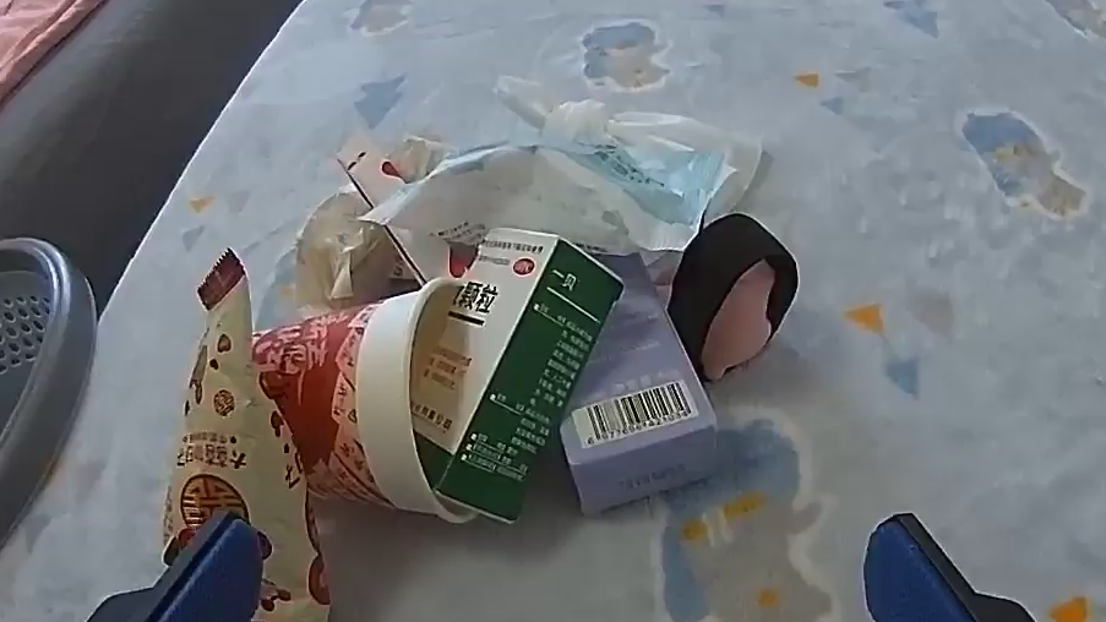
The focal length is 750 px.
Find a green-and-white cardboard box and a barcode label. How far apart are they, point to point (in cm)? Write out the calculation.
Green-and-white cardboard box: pixel (506, 358), depth ≈ 20.1 cm
Barcode label: pixel (628, 414), depth ≈ 21.5 cm
Offset in the image plane ≈ 3.8 cm
Depth offset = 21.5 - 20.1 = 1.4 cm
Straight-line distance = √(offset in the image plane² + depth offset²) = √(3.8² + 1.4²) = 4.0 cm
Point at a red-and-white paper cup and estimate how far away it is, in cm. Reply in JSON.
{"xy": [336, 375], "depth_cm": 20.0}
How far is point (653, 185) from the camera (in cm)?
24.5
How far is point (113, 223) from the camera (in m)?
0.603
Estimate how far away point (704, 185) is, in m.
0.248
